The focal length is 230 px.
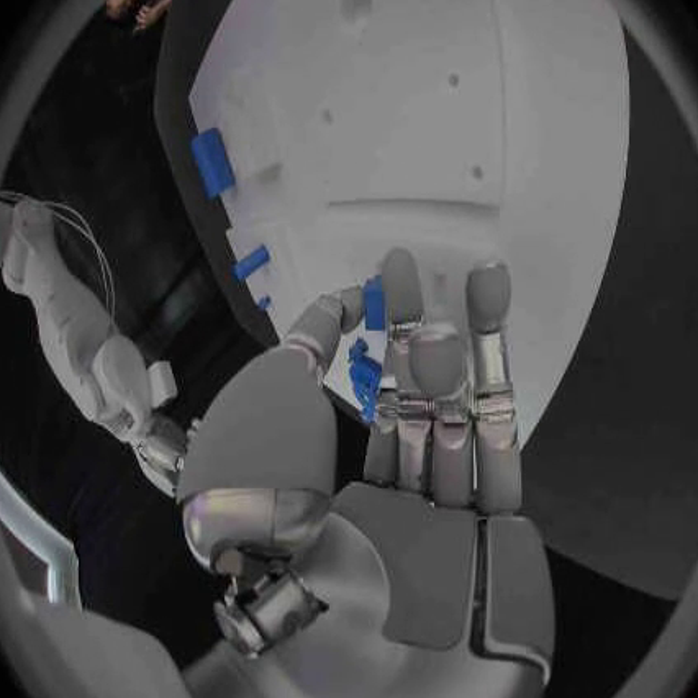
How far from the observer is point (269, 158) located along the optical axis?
5.61 inches

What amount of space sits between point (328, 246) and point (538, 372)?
0.159m

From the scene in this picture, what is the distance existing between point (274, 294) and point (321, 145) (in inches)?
6.99

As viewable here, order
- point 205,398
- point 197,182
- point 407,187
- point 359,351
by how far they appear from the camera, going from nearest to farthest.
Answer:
point 407,187
point 359,351
point 197,182
point 205,398

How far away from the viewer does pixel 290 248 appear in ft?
0.666

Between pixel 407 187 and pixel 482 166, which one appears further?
pixel 407 187

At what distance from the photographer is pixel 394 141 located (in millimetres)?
87

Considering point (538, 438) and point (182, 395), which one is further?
point (182, 395)

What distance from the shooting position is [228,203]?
249 millimetres

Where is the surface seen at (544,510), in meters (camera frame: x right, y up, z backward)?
(0.196, -0.129, -0.146)

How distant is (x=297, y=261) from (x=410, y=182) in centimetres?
14.0

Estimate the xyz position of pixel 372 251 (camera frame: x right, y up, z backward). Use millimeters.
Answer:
(15, 50, -137)

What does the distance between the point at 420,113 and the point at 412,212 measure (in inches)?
1.62

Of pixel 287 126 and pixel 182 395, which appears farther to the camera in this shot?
pixel 182 395

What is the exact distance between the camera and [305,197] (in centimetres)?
15.4

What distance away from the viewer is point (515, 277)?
87 millimetres

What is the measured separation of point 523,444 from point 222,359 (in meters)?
1.406

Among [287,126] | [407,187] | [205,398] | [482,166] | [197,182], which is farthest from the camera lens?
[205,398]

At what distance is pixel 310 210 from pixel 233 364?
1191mm

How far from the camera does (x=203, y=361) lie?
123.4cm

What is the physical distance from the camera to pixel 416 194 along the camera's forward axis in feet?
0.309

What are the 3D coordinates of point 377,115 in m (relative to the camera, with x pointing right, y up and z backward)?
(0.013, 0.089, -0.084)

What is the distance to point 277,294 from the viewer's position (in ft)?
0.866
